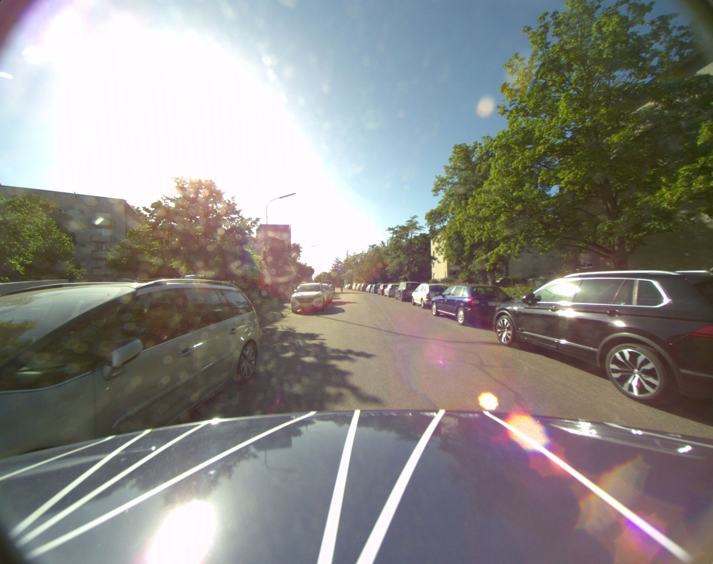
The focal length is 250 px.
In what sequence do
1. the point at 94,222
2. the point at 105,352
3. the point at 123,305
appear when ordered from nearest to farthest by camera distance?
the point at 105,352 → the point at 123,305 → the point at 94,222

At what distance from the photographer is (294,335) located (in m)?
8.31

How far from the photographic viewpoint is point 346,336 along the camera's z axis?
25.8 ft

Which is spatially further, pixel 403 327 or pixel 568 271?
pixel 568 271

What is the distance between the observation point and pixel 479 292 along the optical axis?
31.7ft

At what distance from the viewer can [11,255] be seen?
1457 cm

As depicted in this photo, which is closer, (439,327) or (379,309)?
(439,327)

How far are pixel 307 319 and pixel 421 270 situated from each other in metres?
62.9

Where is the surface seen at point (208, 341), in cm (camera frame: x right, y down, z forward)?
(-188, 71, 314)

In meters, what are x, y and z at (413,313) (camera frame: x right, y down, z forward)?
(2.70, 1.40, 12.08)

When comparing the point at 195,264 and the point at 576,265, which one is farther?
the point at 576,265

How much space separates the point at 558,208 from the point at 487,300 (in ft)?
26.0

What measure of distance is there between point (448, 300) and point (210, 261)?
1208 centimetres

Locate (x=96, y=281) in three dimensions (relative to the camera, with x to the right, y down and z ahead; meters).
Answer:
(-44.06, -0.50, 42.21)

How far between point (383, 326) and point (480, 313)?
123 inches

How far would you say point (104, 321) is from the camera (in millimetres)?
2060

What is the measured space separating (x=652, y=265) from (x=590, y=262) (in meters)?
4.45

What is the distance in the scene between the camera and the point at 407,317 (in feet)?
35.2

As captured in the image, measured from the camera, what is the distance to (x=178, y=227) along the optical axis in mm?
12780

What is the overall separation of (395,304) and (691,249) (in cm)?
1637

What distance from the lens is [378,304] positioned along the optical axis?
17180 millimetres

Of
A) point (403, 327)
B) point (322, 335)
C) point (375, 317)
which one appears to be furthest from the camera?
point (375, 317)

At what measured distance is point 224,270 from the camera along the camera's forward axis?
628 inches
